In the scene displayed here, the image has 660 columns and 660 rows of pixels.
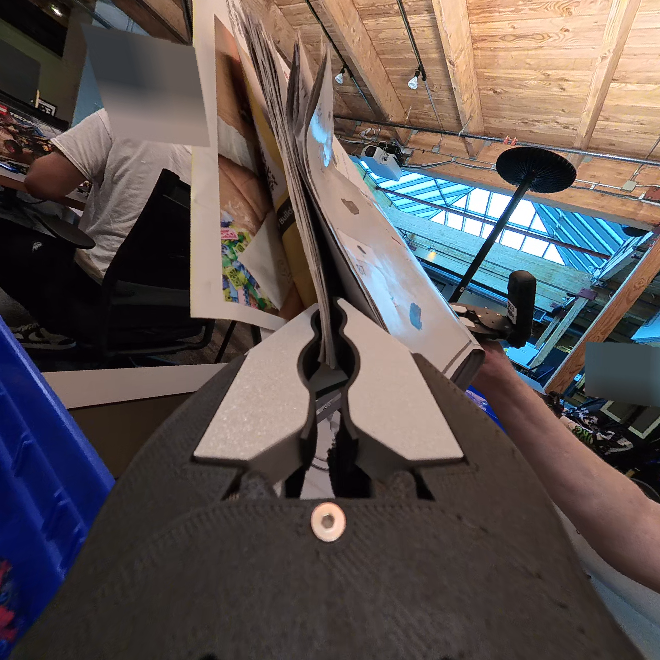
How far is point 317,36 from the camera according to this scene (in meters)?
3.746

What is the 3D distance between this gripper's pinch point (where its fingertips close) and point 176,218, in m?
0.932

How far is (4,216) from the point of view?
5.803ft

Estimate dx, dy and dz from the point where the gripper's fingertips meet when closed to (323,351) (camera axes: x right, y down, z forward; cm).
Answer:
(-0.3, 2.5, -3.2)

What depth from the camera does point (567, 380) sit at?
348.6 cm

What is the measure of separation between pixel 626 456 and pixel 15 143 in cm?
327.8

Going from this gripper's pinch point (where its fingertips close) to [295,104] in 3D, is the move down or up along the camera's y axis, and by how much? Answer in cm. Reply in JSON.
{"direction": "up", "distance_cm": 8.8}

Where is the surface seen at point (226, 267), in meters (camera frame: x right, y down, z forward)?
(-0.046, -0.028, 0.124)

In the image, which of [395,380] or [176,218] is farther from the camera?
[176,218]

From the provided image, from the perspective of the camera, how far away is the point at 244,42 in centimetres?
13.7

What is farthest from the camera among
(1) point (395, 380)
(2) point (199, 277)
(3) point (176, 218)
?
(3) point (176, 218)

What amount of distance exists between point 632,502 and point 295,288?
0.536 meters

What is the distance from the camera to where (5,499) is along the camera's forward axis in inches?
6.27

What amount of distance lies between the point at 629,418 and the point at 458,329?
78.78 inches

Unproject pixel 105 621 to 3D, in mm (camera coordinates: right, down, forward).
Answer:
(-32, 41, 39)

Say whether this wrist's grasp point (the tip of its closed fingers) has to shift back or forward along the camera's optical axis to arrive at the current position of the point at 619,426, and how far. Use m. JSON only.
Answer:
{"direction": "forward", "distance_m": 1.361}

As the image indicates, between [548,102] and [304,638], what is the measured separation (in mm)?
4581

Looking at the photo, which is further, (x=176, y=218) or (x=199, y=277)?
(x=176, y=218)

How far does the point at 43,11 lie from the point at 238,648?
8189 mm

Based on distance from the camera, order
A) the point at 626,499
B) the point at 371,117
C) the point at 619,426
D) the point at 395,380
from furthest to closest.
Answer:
the point at 371,117 > the point at 619,426 > the point at 626,499 > the point at 395,380

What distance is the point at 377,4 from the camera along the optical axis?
2892mm

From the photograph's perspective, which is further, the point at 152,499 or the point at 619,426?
the point at 619,426

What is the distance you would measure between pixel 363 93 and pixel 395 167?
117.1cm

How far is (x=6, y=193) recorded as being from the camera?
171.0 centimetres

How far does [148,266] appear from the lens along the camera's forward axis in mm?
937

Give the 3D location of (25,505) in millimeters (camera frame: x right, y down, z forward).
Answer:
(-167, 96, 152)

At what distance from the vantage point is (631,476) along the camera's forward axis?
1637mm
